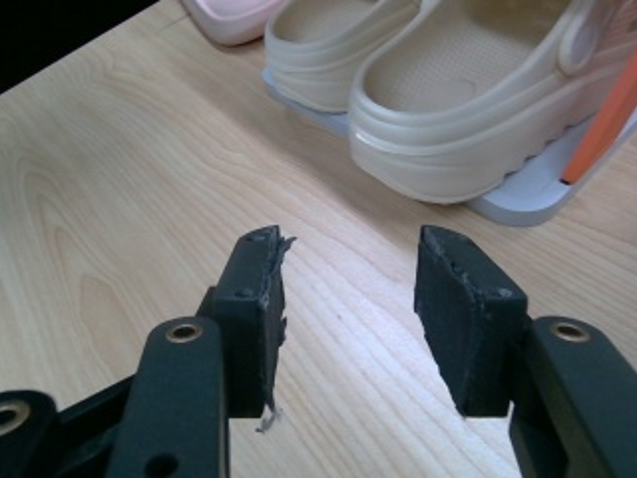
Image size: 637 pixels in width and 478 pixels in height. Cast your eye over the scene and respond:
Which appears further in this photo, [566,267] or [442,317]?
[566,267]

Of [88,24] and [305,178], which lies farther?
[88,24]

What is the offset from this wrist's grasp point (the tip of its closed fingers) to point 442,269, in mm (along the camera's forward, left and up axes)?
(-27, -17, 0)

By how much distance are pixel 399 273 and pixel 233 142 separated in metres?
0.17

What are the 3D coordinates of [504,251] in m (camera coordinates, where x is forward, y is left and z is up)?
(0.215, -0.092, -0.006)

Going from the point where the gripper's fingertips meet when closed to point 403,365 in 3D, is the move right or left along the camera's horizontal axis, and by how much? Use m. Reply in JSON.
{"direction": "right", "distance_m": 0.030}

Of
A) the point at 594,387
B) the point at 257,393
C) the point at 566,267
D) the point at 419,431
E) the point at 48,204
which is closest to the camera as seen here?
the point at 594,387

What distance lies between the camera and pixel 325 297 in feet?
0.73

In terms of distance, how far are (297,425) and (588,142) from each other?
0.19 m

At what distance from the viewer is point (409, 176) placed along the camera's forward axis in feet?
0.68

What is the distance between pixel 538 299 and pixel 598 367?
0.490 feet

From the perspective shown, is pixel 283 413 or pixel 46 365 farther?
pixel 46 365

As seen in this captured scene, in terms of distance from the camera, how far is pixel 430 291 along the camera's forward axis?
9.2 cm

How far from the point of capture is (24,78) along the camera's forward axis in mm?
491

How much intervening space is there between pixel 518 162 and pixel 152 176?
9.56 inches

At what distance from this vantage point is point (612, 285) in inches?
7.61

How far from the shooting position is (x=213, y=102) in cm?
35.3

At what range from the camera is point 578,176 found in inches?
8.29

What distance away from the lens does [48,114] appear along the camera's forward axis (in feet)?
1.34

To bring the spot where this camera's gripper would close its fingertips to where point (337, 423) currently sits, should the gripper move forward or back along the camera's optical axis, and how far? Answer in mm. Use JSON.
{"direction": "forward", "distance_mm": 73}

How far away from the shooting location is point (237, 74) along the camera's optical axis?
0.37 metres

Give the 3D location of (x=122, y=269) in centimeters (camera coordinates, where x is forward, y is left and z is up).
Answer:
(26.8, 12.2, -1.9)

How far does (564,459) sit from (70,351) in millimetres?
252

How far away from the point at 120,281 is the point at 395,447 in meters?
0.18

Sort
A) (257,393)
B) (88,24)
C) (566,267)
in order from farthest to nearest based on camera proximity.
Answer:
(88,24), (566,267), (257,393)

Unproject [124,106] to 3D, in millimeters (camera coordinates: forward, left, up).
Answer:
(383, 173, 118)

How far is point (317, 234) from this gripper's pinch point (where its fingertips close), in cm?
13.7
